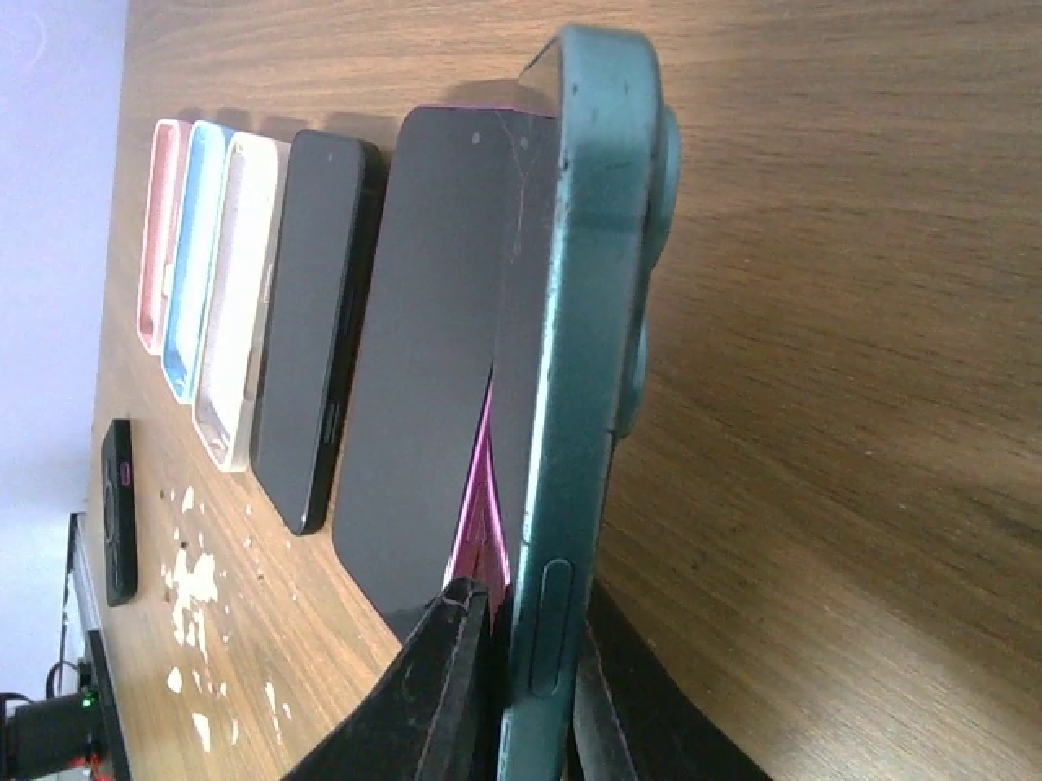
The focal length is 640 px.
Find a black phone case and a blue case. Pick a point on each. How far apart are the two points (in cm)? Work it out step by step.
Black phone case: at (334, 171), depth ≈ 21.7 cm
Blue case: at (207, 142), depth ≈ 35.7 cm
Gap across the image ≈ 13.2 cm
Depth gap = 35.7 - 21.7 = 14.0 cm
Total distance = √(gap across the image² + depth gap²) = √(13.2² + 14.0²) = 19.2 cm
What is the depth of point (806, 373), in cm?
10.3
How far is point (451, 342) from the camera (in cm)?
16.3
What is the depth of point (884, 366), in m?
0.094
